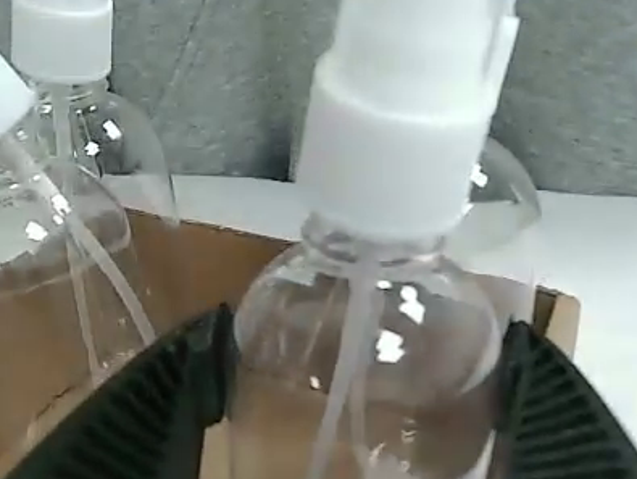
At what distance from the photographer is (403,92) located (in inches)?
3.55

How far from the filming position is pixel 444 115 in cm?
9.2

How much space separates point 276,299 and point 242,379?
16 mm

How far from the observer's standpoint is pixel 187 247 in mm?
218

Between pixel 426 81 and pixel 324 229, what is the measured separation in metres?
0.026

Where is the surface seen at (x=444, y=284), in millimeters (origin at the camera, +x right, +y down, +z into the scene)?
(20, 7, 113)

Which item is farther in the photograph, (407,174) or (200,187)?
(200,187)

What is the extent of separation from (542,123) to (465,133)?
245mm

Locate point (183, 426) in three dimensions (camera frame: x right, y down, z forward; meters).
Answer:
(-0.020, 0.028, 0.108)

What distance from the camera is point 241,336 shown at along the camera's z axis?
0.117 metres

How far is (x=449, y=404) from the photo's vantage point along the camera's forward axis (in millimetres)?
115

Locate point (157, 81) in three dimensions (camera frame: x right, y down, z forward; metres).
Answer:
(-0.080, -0.079, 0.364)

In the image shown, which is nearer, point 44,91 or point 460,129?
point 460,129

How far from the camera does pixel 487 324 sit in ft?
0.396

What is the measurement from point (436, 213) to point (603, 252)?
228mm

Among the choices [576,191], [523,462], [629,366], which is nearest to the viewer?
[523,462]

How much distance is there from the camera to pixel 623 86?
1.002ft

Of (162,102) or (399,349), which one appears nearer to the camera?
(399,349)

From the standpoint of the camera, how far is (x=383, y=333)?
10.8cm

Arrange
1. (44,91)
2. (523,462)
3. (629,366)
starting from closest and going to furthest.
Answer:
(523,462)
(44,91)
(629,366)

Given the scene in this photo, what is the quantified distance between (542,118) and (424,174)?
9.66 inches

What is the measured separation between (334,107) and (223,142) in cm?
28.6

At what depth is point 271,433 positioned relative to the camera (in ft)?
0.375
